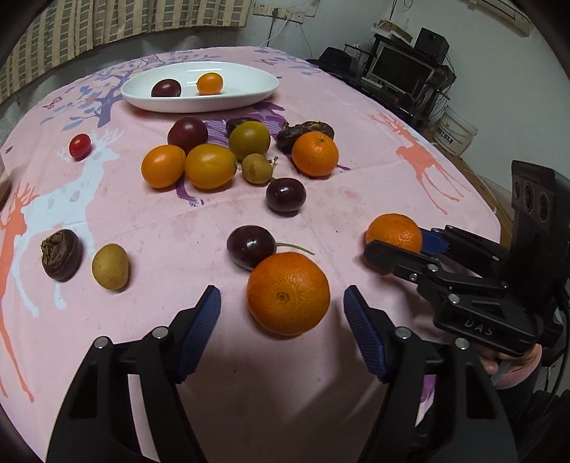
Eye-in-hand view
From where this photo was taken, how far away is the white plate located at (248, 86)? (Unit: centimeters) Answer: 32.1 cm
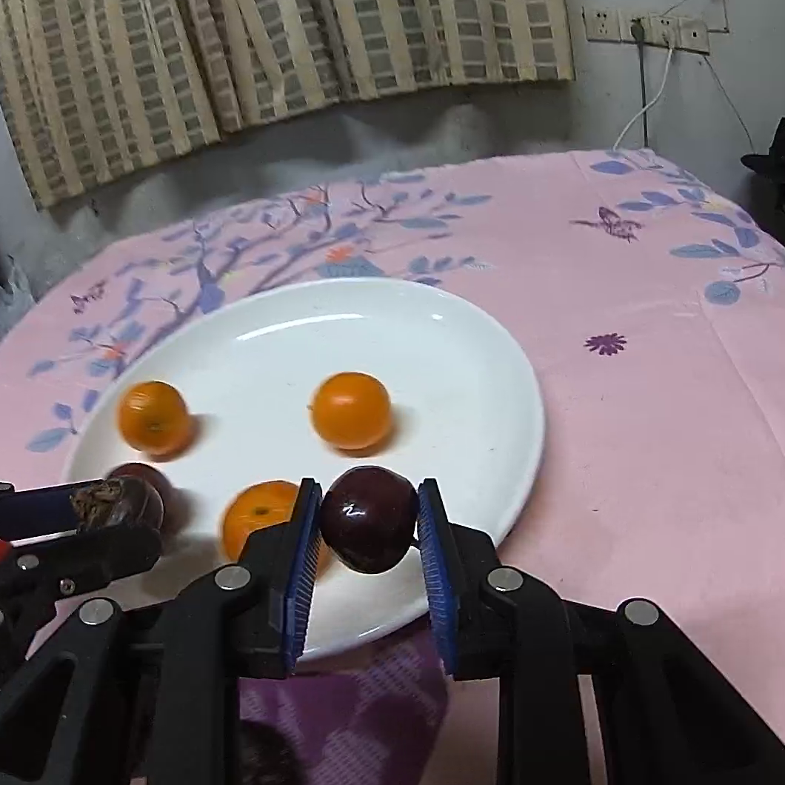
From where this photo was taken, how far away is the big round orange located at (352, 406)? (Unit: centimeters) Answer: 21.1 cm
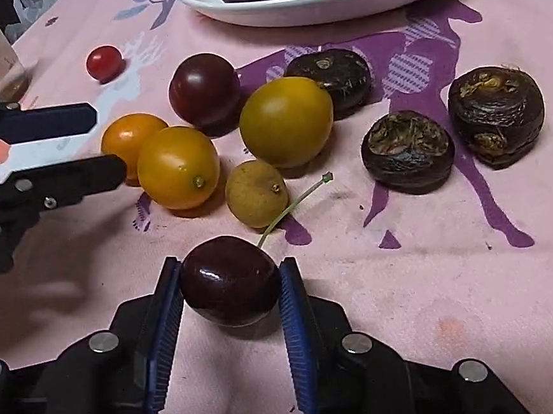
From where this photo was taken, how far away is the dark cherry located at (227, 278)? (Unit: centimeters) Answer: 11.0 cm
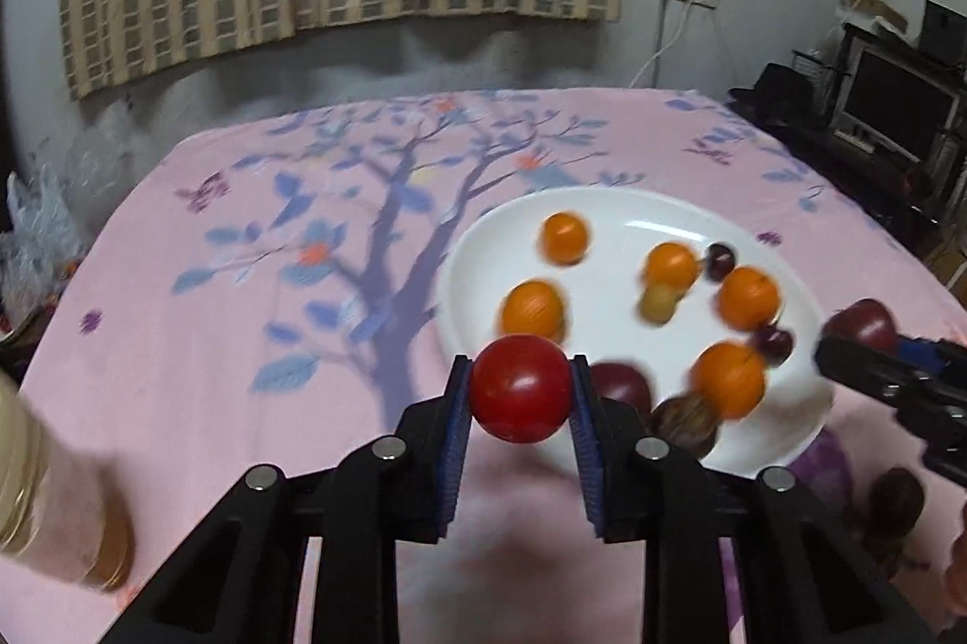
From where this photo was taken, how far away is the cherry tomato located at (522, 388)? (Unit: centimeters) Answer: 10.3 cm
